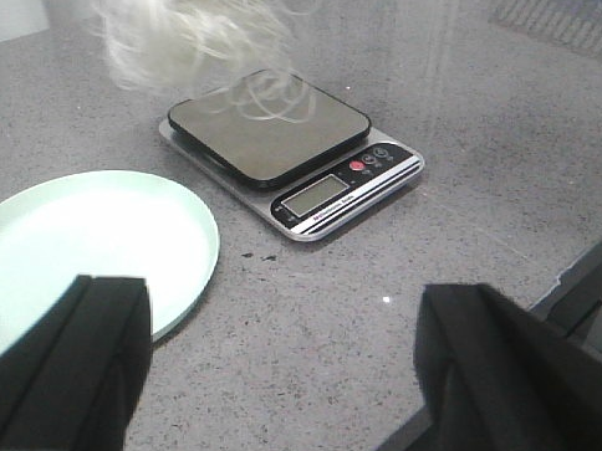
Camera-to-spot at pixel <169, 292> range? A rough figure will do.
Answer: From the lens, the spot at pixel <169, 292> is about 41 cm away.
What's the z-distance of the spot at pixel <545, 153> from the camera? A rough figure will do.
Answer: The depth at the spot at pixel <545, 153> is 55 cm.
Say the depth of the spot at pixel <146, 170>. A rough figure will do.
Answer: Relative to the camera, the spot at pixel <146, 170> sits at a depth of 52 cm.
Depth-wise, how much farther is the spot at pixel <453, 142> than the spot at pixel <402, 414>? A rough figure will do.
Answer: Relative to the spot at pixel <402, 414>, the spot at pixel <453, 142> is further back by 20 cm.
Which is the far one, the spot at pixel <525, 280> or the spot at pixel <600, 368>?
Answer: Between the spot at pixel <600, 368> and the spot at pixel <525, 280>, the one that lies farther from the camera is the spot at pixel <525, 280>.
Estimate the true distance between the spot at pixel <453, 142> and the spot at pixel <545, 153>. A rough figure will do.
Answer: The spot at pixel <453, 142> and the spot at pixel <545, 153> are 8 cm apart.
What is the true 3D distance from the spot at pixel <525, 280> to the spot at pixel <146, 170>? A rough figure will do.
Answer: Measured point to point, the spot at pixel <525, 280> and the spot at pixel <146, 170> are 32 cm apart.
